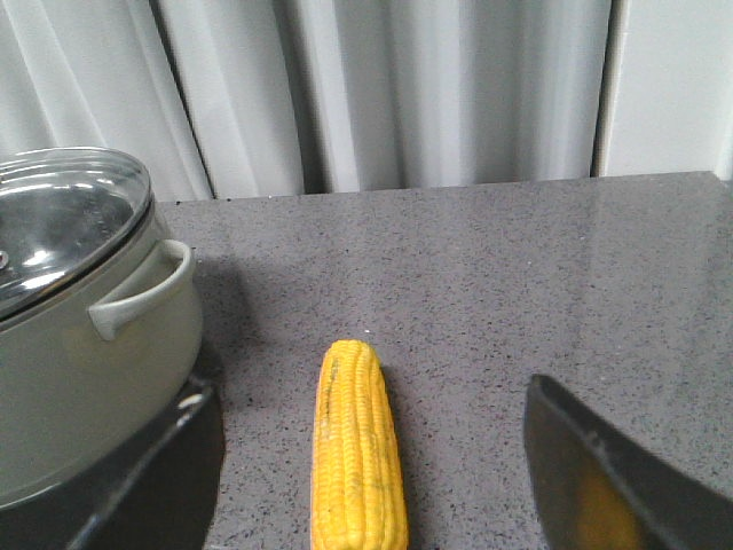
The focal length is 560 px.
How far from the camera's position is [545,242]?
1.753ft

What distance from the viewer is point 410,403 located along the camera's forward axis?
15.25 inches

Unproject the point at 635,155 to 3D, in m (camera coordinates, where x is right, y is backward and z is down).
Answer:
(0.287, -0.615, -0.117)

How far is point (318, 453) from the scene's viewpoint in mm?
308

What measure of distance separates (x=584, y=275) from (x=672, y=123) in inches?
9.01

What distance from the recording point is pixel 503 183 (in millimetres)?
652

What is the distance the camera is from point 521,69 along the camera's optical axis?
607mm

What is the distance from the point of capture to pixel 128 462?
84mm

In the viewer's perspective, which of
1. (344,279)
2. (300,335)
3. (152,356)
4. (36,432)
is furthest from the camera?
(344,279)

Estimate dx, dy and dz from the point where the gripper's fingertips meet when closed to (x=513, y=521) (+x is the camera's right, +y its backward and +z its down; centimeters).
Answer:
(7.8, -19.3, 11.0)

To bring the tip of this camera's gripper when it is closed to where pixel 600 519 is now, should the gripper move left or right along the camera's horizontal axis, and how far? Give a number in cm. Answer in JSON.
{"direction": "right", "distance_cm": 3.2}

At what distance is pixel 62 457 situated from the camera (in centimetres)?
32.6

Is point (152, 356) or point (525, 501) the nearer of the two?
point (525, 501)

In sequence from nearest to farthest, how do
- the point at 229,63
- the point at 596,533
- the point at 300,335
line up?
1. the point at 596,533
2. the point at 300,335
3. the point at 229,63

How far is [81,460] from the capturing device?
0.34 metres

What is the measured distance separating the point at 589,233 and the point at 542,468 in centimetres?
47.5

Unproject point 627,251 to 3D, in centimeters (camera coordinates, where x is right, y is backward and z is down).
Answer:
(23.0, -50.8, -1.0)

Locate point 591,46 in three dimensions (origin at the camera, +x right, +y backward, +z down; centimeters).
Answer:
(21.9, -56.1, -21.5)

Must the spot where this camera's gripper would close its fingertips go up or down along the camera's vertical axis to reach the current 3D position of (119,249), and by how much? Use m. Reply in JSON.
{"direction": "up", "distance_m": 0.040}

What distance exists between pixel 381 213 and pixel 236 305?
19.6 cm

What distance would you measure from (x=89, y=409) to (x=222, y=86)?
395mm

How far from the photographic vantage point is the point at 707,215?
1.777 ft

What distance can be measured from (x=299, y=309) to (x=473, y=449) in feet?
0.66

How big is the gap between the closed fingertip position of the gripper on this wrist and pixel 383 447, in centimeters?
20.4

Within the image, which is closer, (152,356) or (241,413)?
(152,356)

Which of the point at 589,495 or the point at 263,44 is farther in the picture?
the point at 263,44

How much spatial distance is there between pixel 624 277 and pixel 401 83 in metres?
0.32
